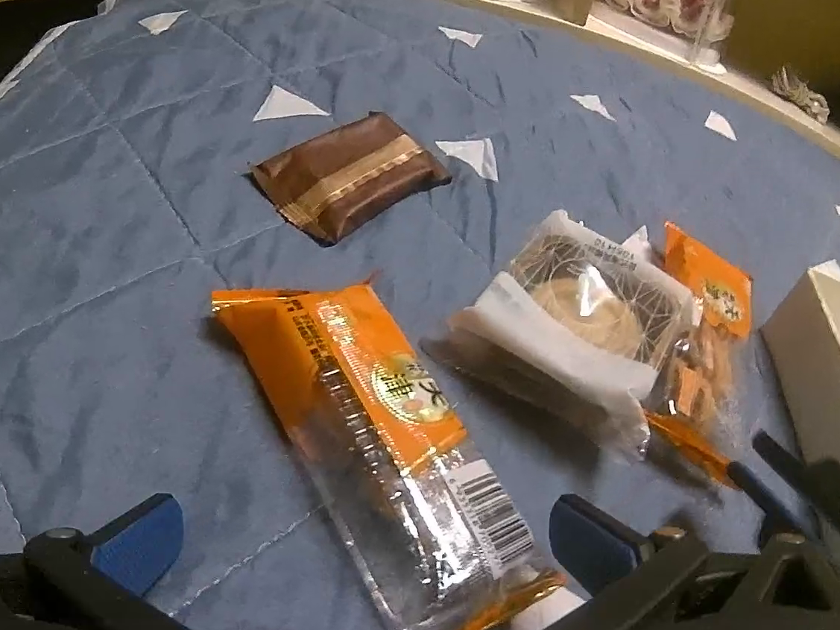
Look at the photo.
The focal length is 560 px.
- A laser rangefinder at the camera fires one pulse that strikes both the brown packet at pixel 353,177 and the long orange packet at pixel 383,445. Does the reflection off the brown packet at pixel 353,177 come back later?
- Yes
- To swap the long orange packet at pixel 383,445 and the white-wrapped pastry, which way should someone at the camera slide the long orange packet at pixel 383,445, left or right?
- Right
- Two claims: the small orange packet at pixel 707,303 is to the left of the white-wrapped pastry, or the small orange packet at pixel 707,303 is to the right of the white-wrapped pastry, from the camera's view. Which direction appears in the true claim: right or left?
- Right
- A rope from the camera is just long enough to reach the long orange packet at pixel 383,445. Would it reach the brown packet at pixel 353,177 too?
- No
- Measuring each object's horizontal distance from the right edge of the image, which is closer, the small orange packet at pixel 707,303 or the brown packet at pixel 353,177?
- The small orange packet
